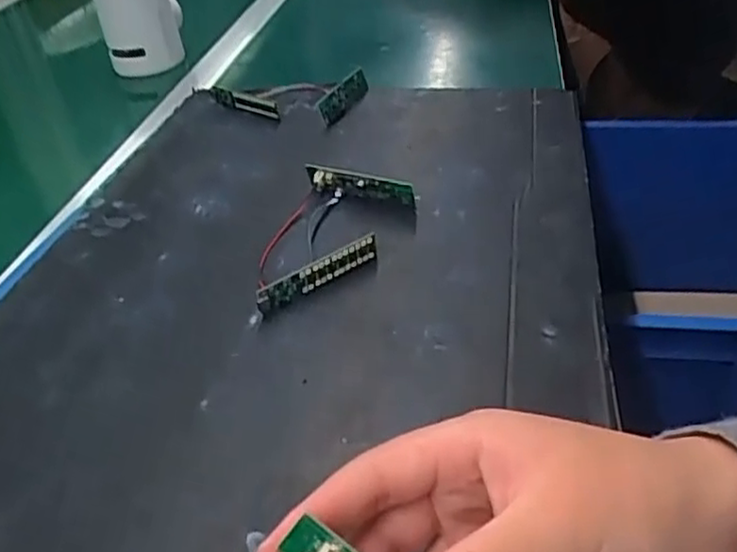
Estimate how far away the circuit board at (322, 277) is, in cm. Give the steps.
Edges: (256, 305), (376, 243)
True size ≈ 8.0 cm
Size in the image = √((376 − 256)² + (305 − 243)²) = 135 px
Focal length ≈ 710 px
Distance from the camera = focal length × true size ÷ size in the image = 710 × 8.0 ÷ 135 = 42.1 cm
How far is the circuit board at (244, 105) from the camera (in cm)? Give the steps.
Edges: (209, 92), (279, 112)
True size ≈ 6.5 cm
Size in the image = √((279 − 209)² + (112 − 92)²) = 73 px
Distance from the camera = focal length × true size ÷ size in the image = 710 × 6.5 ÷ 73 = 63.2 cm
